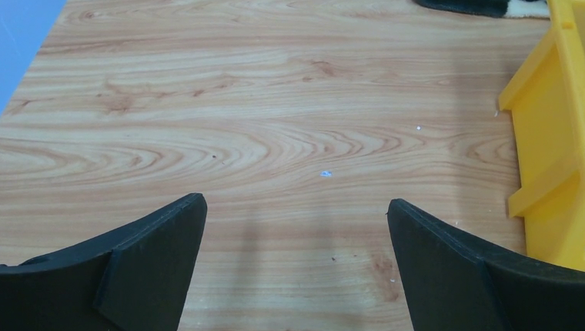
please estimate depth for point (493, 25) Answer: 31 cm
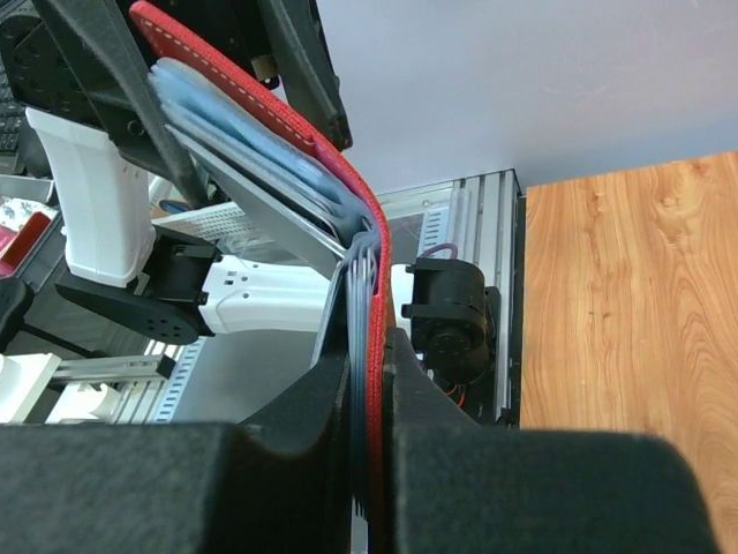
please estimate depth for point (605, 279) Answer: 53 cm
